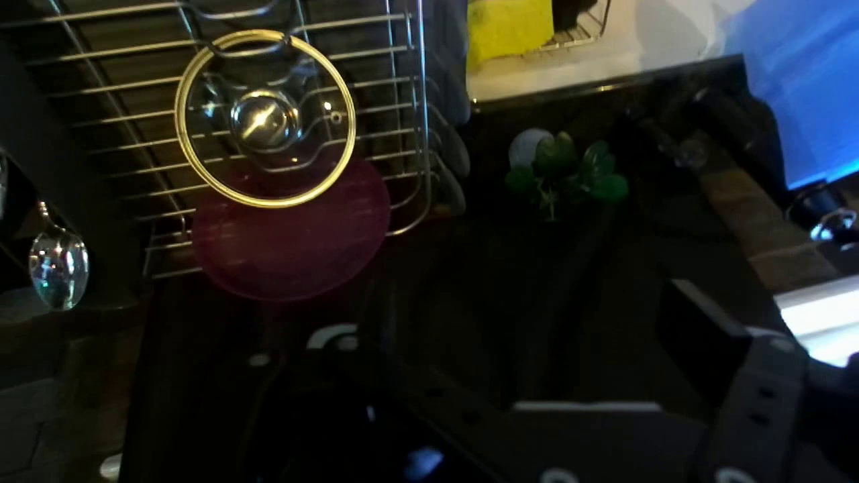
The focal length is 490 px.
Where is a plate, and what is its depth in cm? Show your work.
Location: (295, 248)
Edges: (198, 263), (390, 212)
Span in the image = sqrt((390 - 198)^2 + (263 - 212)^2) = 199 px
Real span ≈ 18.0 cm
Distance = focal length * real span / span in the image = 490 * 18.0 / 199 = 44.3 cm
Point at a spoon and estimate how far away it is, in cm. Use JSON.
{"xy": [58, 267], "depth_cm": 39.5}
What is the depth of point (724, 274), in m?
0.54
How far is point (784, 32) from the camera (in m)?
0.51
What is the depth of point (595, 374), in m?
0.47
